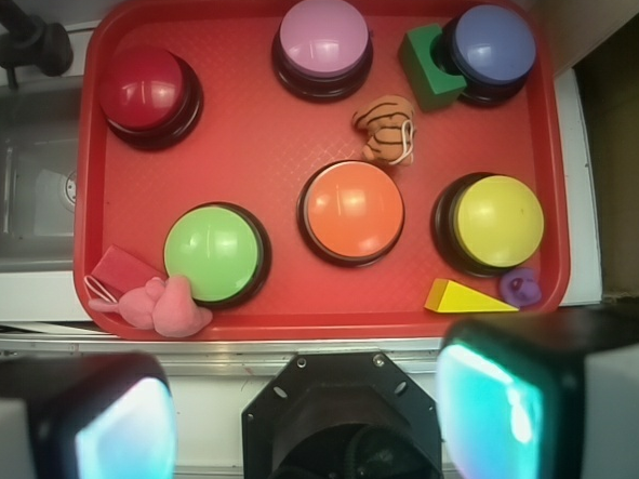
Question: Kindly provide the distance between pixel 538,4 and the tiger located at 384,130.
A. 30.6 centimeters
B. 14.7 centimeters
C. 21.2 centimeters
Answer: C.

Question: the depth at pixel 403,182?
A. 49.6 centimeters
B. 30.5 centimeters
Answer: B.

Question: distance camera the orange button located at 353,210
A. 26.6 centimeters
B. 37.6 centimeters
Answer: A.

Question: Compute the depth of the small purple toy located at 520,285 in camera coordinates.
A. 29.1 centimeters
B. 48.8 centimeters
C. 17.4 centimeters
Answer: A.

Question: What distance separates the tiger located at 384,130 from the camera?
A. 50.0 centimeters
B. 27.4 centimeters
Answer: B.

Question: Say the depth of pixel 606,74.
A. 31.2 centimeters
B. 9.3 centimeters
C. 13.9 centimeters
D. 20.9 centimeters
Answer: A.

